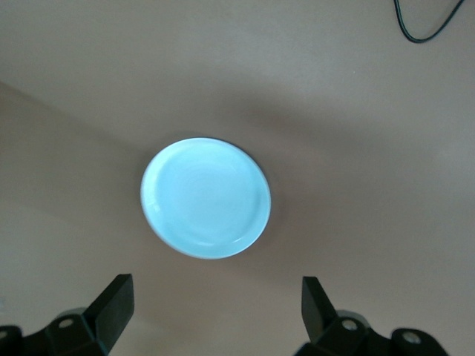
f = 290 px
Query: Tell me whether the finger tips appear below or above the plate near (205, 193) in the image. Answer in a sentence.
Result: The finger tips appear below the plate near (205, 193) in the image.
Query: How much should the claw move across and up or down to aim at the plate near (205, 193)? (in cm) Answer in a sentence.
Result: Centering the claw on the plate means moving it 3.7 cm left and 0.9 cm up.
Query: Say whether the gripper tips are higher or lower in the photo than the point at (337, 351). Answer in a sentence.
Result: The gripper tips are higher in the photo.
